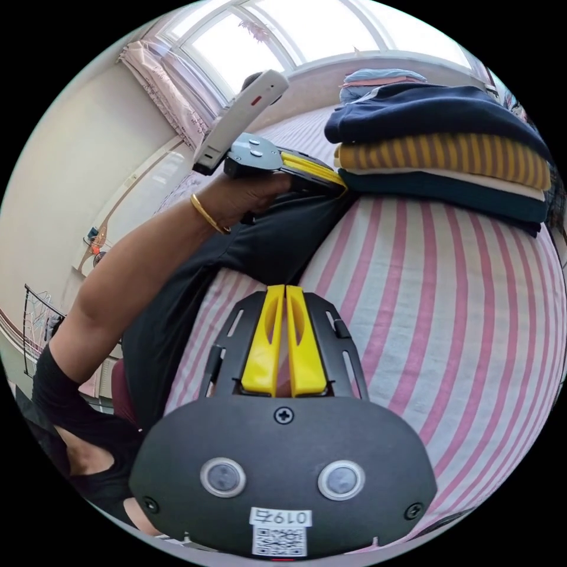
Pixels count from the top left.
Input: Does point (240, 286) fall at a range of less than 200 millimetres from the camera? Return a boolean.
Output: False
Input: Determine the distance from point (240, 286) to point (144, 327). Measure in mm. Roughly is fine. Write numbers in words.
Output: Three hundred seventy-three millimetres.
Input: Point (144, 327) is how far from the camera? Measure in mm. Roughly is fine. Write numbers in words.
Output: Three hundred fifty-nine millimetres.
